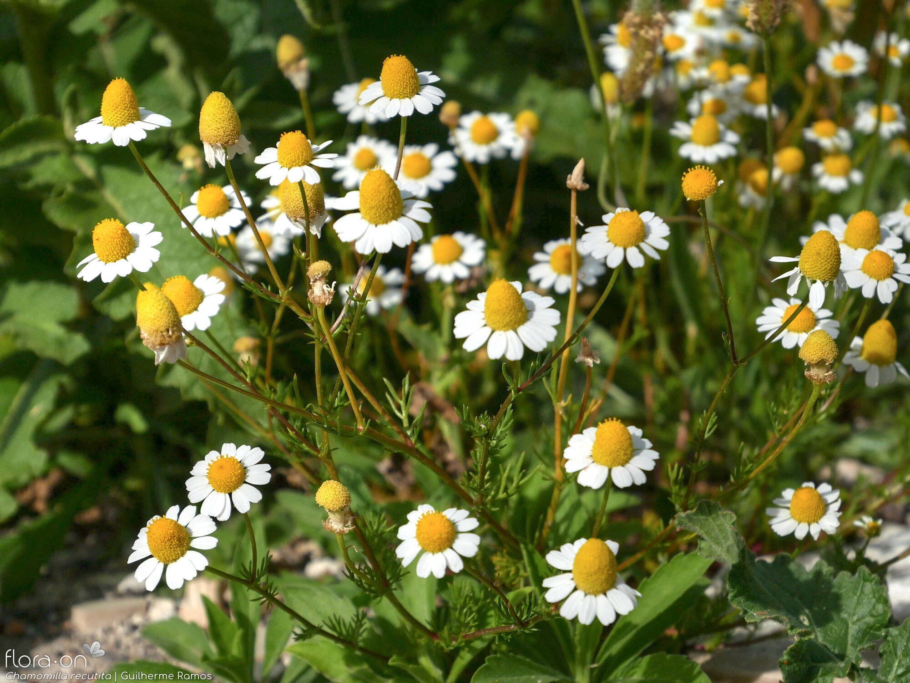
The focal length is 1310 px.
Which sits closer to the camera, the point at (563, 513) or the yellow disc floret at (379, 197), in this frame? yellow disc floret at (379, 197)
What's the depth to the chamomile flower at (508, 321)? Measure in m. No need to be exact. 0.24
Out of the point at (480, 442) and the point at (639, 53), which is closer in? point at (480, 442)
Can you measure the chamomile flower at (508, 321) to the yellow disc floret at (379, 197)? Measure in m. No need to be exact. 0.03
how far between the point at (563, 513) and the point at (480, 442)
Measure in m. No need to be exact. 0.04
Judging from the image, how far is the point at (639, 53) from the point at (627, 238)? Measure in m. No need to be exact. 0.08
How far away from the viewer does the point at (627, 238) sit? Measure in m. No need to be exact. 0.25
